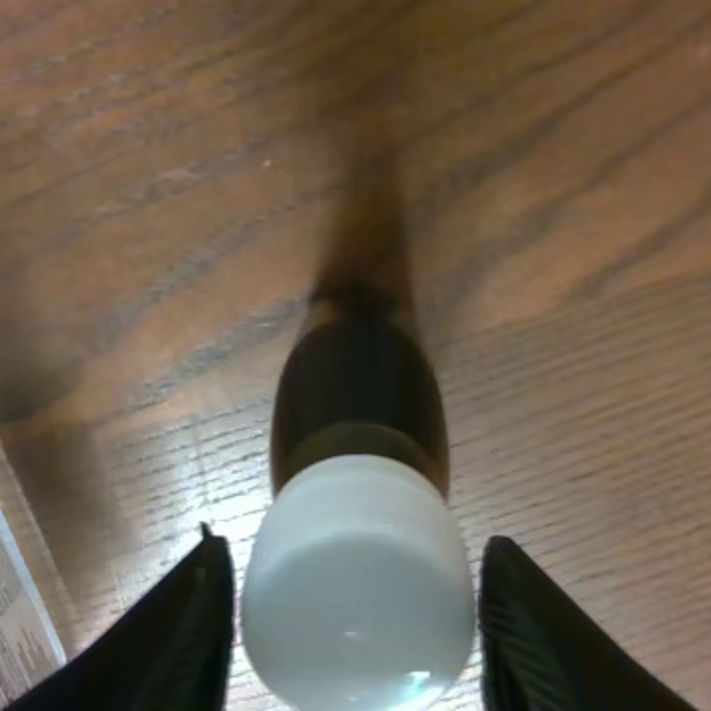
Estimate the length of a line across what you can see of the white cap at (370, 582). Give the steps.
True size ~ 2.8 cm
Endpoints: (245, 582), (471, 582)
Size in pixels = 471 - 245 = 226 px
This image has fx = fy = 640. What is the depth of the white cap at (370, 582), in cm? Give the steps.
Distance = focal length * true size / size in pixels = 640 * 2.8 / 226 = 7.9 cm
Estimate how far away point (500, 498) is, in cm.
19.4
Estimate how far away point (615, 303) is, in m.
0.179
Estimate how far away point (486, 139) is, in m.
0.168
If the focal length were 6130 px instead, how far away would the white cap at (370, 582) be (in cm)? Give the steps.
Distance = focal length * true size / size in pixels = 6130 * 2.8 / 226 = 75.9 cm
